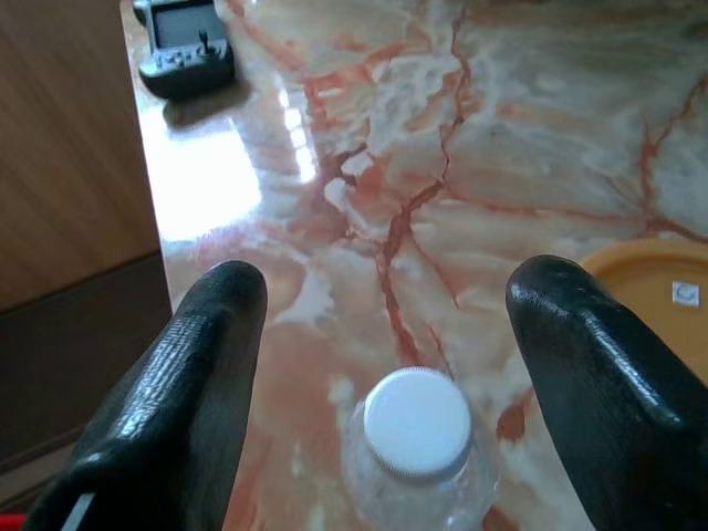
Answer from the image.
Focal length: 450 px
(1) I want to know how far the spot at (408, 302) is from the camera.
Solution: Approximately 0.30 m.
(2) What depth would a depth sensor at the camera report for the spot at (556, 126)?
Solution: Approximately 0.39 m.
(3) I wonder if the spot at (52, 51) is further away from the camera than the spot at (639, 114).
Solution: Yes.
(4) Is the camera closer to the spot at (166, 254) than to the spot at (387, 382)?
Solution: No.
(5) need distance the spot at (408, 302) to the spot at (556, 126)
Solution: Approximately 0.22 m.
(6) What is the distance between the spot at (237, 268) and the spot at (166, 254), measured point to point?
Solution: Approximately 0.28 m.
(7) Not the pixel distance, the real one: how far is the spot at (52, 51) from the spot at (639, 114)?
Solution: Approximately 1.01 m.
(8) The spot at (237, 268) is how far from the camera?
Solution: Approximately 0.10 m.
